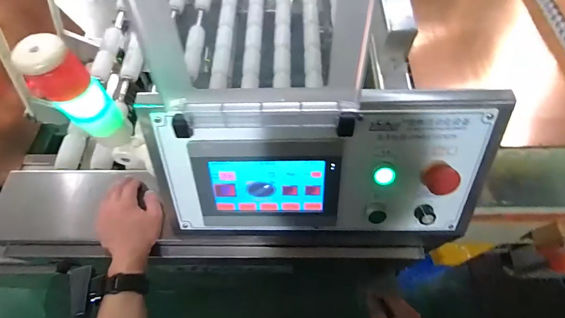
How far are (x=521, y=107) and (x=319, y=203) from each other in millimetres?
1080

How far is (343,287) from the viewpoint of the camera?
816mm

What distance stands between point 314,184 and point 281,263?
0.320 m

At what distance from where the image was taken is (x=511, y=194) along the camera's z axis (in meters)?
0.614

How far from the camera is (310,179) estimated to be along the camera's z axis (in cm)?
41.9

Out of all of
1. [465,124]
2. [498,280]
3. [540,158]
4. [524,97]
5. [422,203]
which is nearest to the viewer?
[465,124]

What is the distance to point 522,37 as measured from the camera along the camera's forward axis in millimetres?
1066

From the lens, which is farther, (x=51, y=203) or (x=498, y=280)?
(x=498, y=280)

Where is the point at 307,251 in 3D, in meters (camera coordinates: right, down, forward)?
(0.052, 0.194, 0.644)

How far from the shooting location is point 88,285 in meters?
0.450

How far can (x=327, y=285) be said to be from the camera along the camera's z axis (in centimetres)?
84.0

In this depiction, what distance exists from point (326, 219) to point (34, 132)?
99.2 cm

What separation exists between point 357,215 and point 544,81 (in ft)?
3.155

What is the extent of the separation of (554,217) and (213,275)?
2.634 feet

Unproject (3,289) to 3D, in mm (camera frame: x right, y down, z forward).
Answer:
(-1406, 657, 1548)

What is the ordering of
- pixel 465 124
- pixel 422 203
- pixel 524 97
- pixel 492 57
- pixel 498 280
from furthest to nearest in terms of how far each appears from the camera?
pixel 498 280
pixel 492 57
pixel 524 97
pixel 422 203
pixel 465 124

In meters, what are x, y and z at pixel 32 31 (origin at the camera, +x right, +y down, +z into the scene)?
(-0.936, -0.479, 1.151)

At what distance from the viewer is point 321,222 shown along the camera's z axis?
466 millimetres

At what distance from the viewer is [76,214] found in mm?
636

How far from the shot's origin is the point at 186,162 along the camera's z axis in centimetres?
40.7

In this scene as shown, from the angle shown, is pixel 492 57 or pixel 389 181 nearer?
pixel 389 181

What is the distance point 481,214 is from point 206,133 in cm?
50.8

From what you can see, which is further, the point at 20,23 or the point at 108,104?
the point at 20,23
